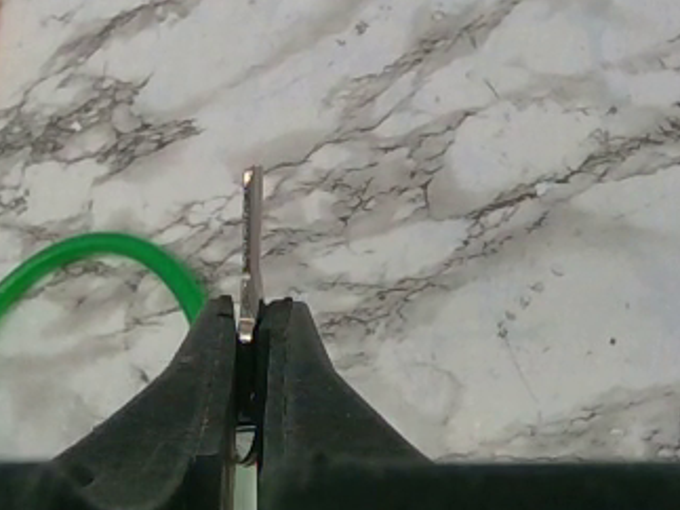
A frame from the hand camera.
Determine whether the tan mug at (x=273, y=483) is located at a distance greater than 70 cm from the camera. I don't see a tan mug.
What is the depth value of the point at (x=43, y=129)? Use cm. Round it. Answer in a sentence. From the lens, the point at (x=43, y=129) is about 50 cm away.
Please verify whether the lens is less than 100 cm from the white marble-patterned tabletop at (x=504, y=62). yep
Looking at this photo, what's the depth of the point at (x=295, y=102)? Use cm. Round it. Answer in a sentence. The scene depth at the point at (x=295, y=102) is 43 cm.
